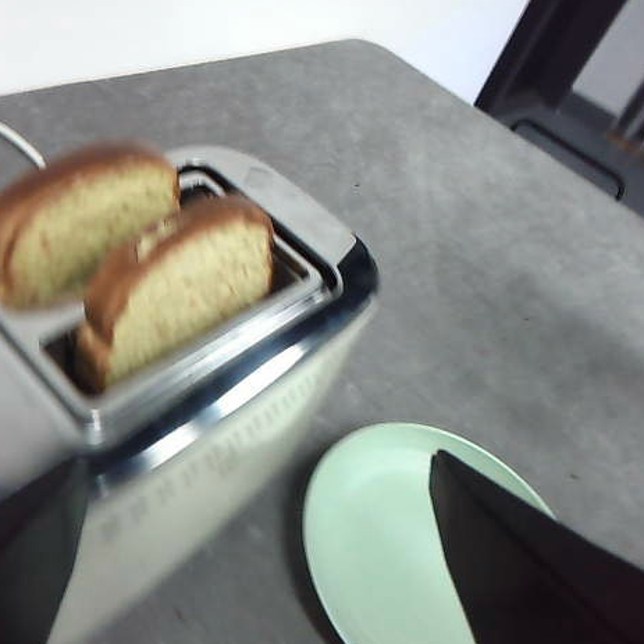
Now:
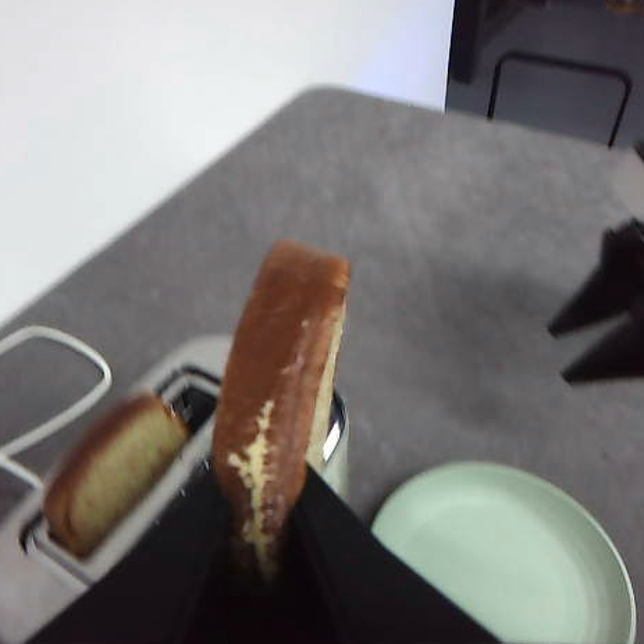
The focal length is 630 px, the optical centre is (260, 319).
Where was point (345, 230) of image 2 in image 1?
[362, 172]
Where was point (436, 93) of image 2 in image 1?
hidden
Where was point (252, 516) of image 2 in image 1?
moved
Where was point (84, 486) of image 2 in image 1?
[52, 211]
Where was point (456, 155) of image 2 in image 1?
[487, 154]
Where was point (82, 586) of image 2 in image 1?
[1, 337]
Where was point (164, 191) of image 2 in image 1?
[184, 58]
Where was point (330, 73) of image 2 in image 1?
[382, 36]
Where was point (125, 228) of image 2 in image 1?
[129, 74]
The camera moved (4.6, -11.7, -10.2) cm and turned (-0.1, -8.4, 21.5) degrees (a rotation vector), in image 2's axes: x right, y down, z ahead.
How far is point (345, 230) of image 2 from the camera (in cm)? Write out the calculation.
Match in image 1: (362, 172)
Lens distortion: small
Without the rotation = (362, 172) rotated by (0.1, 8.4, -21.5) degrees = (394, 121)
Disparity in y = 121 - 230 = -109 px
Pixels from centre = 121 - 319 = -198 px
Depth = (focal length × move down - pixels from centre × move ahead) / disparity = (630 × (-11.7) - (-198) × (-10.2)) / (-109) = (-7371 - 2019.6) / (-109) = -9390.6 / (-109) = 86.2 cm
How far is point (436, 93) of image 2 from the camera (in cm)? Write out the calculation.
Match in image 1: hidden, so can't triangulate
Depth ≈ 171.2 cm
